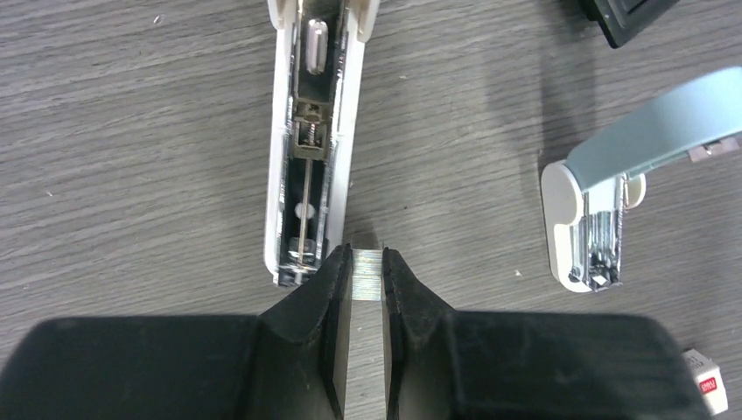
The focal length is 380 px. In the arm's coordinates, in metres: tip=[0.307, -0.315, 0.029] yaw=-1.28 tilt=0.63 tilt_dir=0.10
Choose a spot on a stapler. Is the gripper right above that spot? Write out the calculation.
Stapler: pixel (686, 122)
Where the gripper would land: (364, 257)
Error right in the image ≈ 0.072 m
Error up in the image ≈ 0.053 m
Image right, in the arm's axes = (cos(yaw), sin(yaw)) = (cos(-1.28), sin(-1.28)) = (0.287, -0.958)
Image up, in the arm's axes = (-sin(yaw), cos(yaw)) = (0.958, 0.287)
Move = error right · image right + error up · image up = 0.072 · (0.287, -0.958) + 0.053 · (0.958, 0.287) = (0.071, -0.054) m
New position = tip + move = (0.307, -0.315) + (0.071, -0.054) = (0.378, -0.369) m
Distance to move = √(0.071² + (-0.054)²) = 0.089 m
Lined up (within 0.02 m)? 0.089 ≥ 0.02, so no
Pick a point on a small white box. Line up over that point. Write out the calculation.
Small white box: pixel (704, 369)
Where the gripper would land: (364, 257)
Error right in the image ≈ 0.170 m
Error up in the image ≈ -0.069 m
Image right, in the arm's axes = (cos(yaw), sin(yaw)) = (cos(-1.28), sin(-1.28)) = (0.287, -0.958)
Image up, in the arm's axes = (-sin(yaw), cos(yaw)) = (0.958, 0.287)
Move = error right · image right + error up · image up = 0.170 · (0.287, -0.958) + (-0.069) · (0.958, 0.287) = (-0.017, -0.183) m
New position = tip + move = (0.307, -0.315) + (-0.017, -0.183) = (0.290, -0.498) m
Distance to move = √((-0.017)² + (-0.183)²) = 0.184 m
Already lined up (within 0.02 m)? 0.184 ≥ 0.02, so no
